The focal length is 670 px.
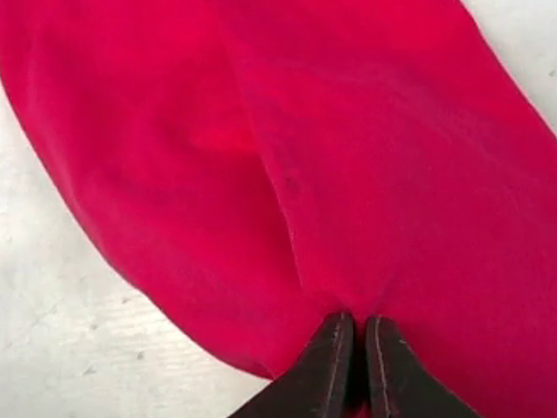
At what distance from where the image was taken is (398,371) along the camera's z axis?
103 millimetres

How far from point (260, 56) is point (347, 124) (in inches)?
1.95

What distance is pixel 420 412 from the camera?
8.6 cm

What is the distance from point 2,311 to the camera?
0.317m

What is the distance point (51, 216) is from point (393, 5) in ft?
0.588

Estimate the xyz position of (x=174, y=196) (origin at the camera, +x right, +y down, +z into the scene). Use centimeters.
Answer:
(-4.0, -0.5, 27.0)

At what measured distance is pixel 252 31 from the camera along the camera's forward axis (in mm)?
281

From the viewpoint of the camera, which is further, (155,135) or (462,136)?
(155,135)

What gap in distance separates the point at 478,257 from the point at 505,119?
64 millimetres

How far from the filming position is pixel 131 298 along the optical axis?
303mm

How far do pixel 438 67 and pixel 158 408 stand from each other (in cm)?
18.6

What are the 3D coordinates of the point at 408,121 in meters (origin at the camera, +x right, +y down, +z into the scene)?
(0.049, -0.033, 0.251)

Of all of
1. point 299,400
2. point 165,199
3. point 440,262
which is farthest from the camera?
point 165,199

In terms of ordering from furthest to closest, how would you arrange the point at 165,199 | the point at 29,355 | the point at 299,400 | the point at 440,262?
1. the point at 29,355
2. the point at 165,199
3. the point at 440,262
4. the point at 299,400

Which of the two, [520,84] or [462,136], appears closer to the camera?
[462,136]

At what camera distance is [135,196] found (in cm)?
27.5

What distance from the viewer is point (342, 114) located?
0.830 ft

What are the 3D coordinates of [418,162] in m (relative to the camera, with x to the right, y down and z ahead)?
(0.052, -0.017, 0.243)

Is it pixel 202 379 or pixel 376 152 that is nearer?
pixel 376 152

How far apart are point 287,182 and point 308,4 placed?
9.1 cm

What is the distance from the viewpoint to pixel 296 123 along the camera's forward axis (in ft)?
0.831

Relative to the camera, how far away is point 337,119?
252mm
